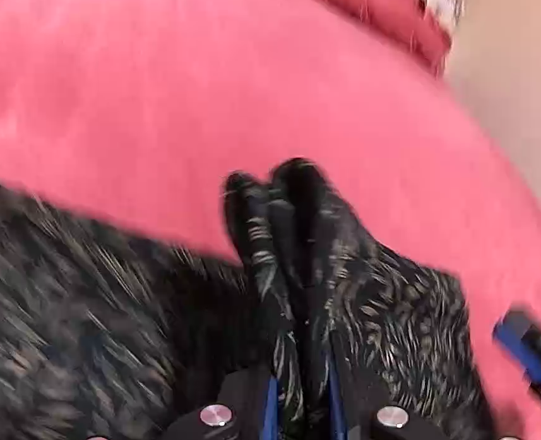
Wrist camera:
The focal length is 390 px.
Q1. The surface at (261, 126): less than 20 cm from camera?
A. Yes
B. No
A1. B

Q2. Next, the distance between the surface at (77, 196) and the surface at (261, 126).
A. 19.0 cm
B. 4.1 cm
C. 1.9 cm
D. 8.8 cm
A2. A

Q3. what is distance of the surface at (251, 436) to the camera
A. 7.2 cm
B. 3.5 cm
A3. A

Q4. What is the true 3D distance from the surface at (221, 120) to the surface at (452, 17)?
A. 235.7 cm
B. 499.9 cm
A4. A

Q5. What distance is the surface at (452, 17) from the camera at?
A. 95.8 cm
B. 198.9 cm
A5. B

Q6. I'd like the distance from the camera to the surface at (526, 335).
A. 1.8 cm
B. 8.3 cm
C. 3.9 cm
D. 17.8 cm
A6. D

